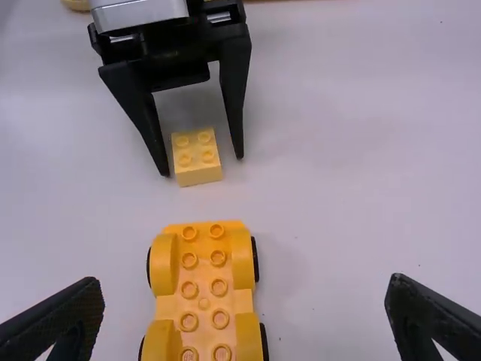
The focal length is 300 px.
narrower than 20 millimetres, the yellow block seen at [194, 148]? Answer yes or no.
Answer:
No.
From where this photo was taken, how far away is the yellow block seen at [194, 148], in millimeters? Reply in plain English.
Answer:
214 millimetres.
